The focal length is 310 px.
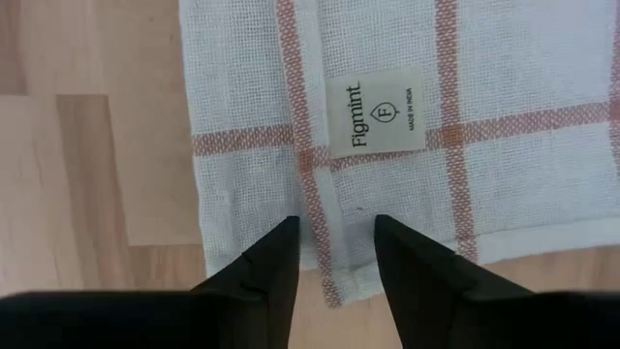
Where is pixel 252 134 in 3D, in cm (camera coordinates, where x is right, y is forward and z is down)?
(-2.0, 10.5, -1.5)

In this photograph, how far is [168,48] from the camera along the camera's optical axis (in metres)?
0.10

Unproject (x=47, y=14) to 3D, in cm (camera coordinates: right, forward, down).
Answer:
(-8.3, 9.8, -5.1)

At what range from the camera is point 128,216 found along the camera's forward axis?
4.37 inches

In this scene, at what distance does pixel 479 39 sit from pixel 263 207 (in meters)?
0.09

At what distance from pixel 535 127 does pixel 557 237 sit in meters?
0.04

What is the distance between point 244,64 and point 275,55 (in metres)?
0.01

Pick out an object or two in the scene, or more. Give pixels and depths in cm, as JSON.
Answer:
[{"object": "label", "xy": [378, 112], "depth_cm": 10.6}]

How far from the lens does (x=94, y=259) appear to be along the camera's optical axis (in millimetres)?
113

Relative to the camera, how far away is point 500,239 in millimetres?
116

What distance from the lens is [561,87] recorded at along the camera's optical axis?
10.6 centimetres

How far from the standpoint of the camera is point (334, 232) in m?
0.11

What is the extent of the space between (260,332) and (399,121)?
3.16 inches

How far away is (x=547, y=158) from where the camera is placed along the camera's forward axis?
0.363 feet

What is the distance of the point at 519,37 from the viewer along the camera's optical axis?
103 mm
